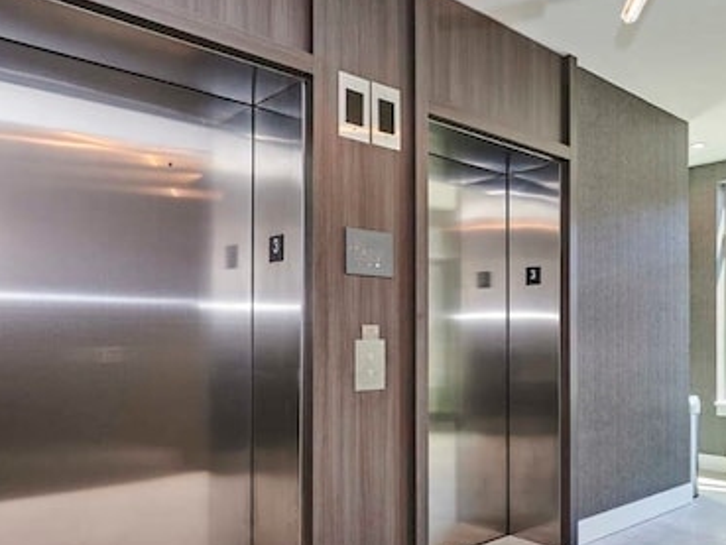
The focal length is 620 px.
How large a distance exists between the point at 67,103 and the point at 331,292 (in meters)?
1.34

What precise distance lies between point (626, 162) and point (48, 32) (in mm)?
3710

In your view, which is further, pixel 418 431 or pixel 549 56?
pixel 549 56

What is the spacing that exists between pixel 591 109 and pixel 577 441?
2268mm

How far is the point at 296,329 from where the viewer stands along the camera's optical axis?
280 cm

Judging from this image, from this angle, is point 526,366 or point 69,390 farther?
point 526,366

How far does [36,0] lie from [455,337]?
9.34 ft

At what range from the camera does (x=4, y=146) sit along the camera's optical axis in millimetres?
2636

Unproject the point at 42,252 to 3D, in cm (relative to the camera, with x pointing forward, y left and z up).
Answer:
(266, 127, 7)

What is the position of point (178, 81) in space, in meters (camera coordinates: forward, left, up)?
(3.00, 0.82, 0.85)

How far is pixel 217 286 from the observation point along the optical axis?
3080 mm

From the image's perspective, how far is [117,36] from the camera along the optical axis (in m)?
2.54

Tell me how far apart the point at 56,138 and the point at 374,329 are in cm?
155

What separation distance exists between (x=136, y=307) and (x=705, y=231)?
19.6 ft

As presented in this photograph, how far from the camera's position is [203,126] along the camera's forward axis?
3.12 meters

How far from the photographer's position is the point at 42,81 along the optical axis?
273 cm

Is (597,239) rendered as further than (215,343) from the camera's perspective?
Yes

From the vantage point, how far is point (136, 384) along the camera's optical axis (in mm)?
2842

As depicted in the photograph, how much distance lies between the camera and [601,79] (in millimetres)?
4370

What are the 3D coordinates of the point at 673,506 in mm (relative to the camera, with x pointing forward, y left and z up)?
(4689, -2507, -1887)

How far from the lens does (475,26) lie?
3.57m
